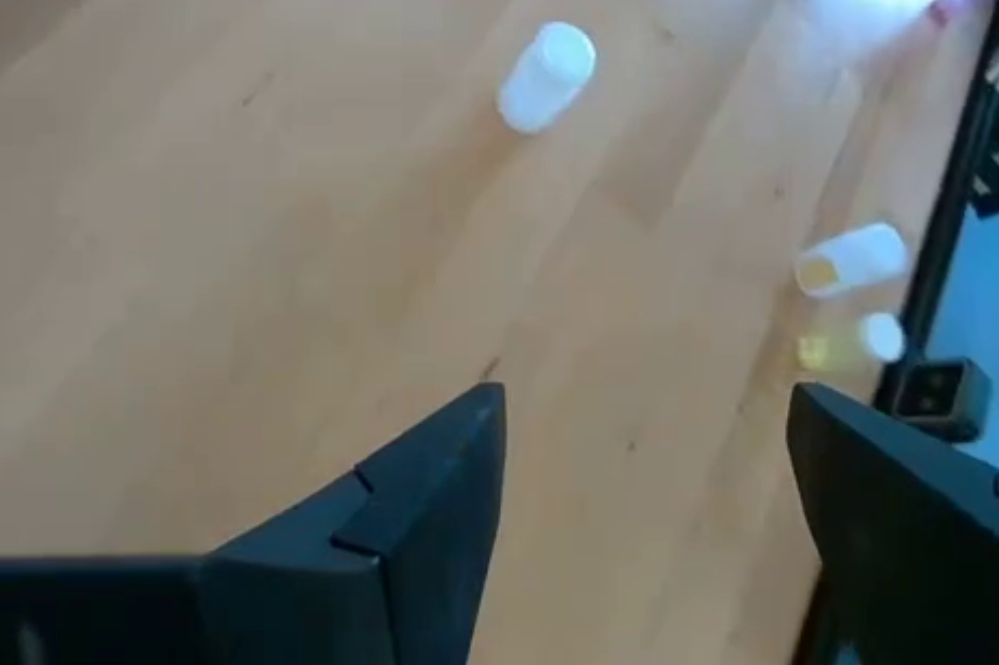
Q: To have a horizontal scan of the image reach the white bottle near (546, 76) before the yellow-topped bottle near (849, 260), should it begin at the right or left edge?
A: left
Q: After turning this image 90 degrees to the left, is the yellow-topped bottle near (849, 260) in the bottom or top half?
A: top
Q: Taking x to grow rightward, would the offset dx = x_centre - x_object for the black post near (963, 186) be negative or positive?
A: negative
Q: Starting above the white bottle near (546, 76), does the gripper need to move right in the image to reach the black post near (963, 186)?
A: yes
Q: In a depth visualization where nearer surfaces are drawn brighter, which would appear darker, the white bottle near (546, 76) or the black post near (963, 186)?
A: the black post
